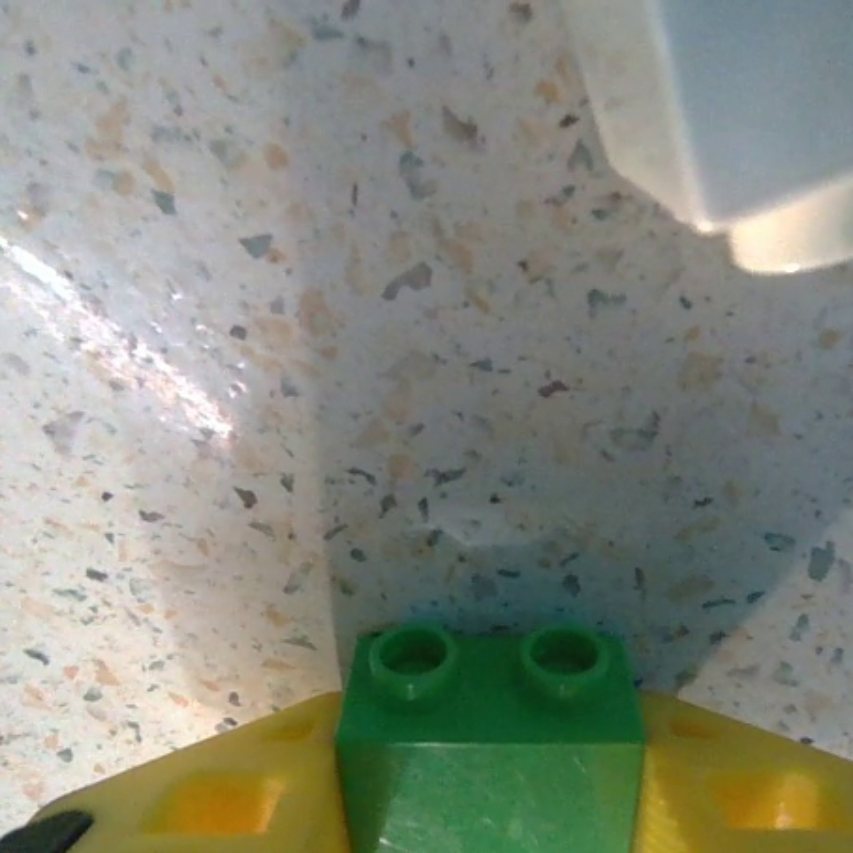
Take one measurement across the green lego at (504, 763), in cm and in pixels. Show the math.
True size ≈ 3.0 cm
Endpoints: (339, 763), (641, 763)
Size in the image = 641 - 339 = 302 px
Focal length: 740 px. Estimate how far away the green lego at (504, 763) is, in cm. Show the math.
Depth = focal length * true size / size in the image = 740 * 3.0 / 302 = 7.4 cm
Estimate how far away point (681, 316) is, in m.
0.069
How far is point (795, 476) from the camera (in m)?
0.077
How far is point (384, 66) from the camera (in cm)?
5.9
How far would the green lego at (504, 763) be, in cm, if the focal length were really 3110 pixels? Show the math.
Depth = focal length * true size / size in the image = 3110 * 3.0 / 302 = 30.9 cm
